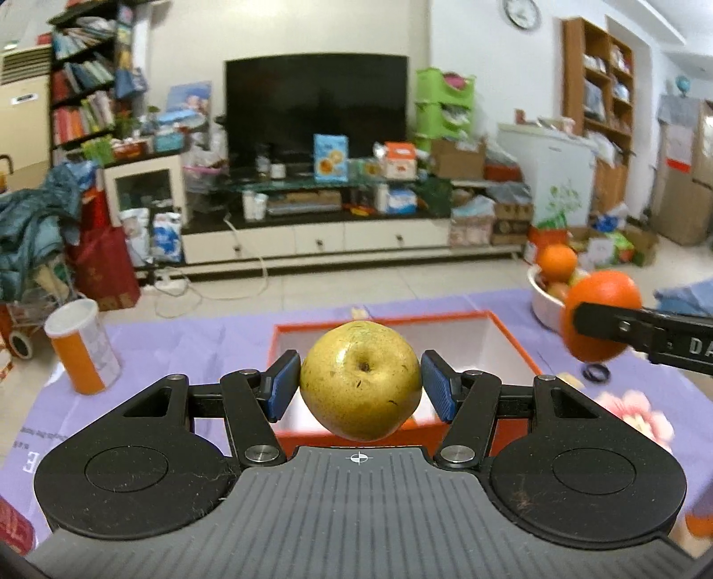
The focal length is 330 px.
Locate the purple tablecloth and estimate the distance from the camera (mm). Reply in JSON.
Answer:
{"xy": [187, 343], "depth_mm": 510}

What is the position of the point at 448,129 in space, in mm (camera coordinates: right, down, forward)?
(506, -904, 1825)

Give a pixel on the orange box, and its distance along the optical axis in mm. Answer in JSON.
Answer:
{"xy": [512, 348], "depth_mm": 371}

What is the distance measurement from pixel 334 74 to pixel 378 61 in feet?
0.82

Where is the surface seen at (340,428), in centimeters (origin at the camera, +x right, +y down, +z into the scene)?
(-1.0, 6.0, 12.4)

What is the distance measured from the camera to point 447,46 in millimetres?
1810

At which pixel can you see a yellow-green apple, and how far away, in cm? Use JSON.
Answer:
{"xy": [361, 380], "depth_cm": 12.4}

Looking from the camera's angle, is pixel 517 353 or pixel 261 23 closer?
pixel 517 353

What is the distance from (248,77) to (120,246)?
1093mm

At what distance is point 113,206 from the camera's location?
1383 millimetres

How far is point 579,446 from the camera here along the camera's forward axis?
5.5cm

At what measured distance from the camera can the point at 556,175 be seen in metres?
1.73

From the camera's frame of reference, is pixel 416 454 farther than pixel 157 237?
No

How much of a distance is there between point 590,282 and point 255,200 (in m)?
1.56

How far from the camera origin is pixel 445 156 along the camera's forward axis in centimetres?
169.8

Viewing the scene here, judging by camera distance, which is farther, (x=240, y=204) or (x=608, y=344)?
(x=240, y=204)

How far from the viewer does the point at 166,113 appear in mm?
1579

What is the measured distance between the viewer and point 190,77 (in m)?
1.64

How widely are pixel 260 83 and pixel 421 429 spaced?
1819mm

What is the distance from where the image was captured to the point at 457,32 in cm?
176.7
